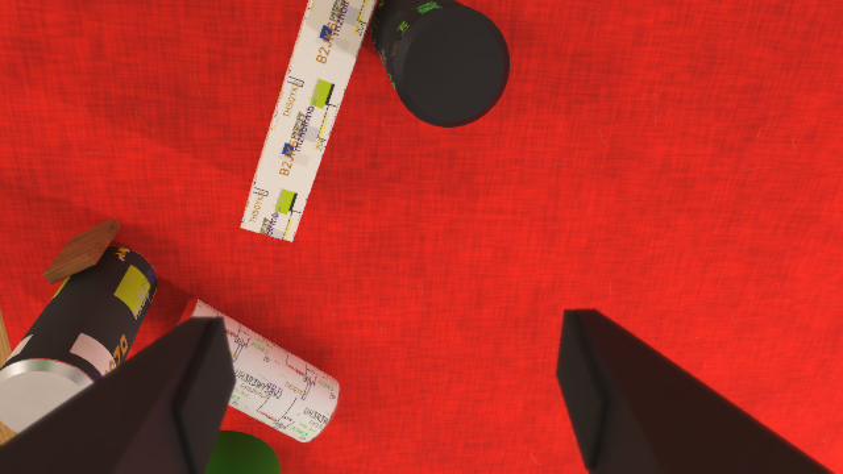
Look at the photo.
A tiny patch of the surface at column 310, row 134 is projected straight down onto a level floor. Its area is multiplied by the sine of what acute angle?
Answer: 90°
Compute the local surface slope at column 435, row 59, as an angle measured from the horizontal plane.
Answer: 0°
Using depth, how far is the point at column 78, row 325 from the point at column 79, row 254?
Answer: 5.4 centimetres
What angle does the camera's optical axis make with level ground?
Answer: 63°
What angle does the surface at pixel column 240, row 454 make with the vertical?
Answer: 0°
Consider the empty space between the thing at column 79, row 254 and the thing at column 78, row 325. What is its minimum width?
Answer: 0.5 centimetres
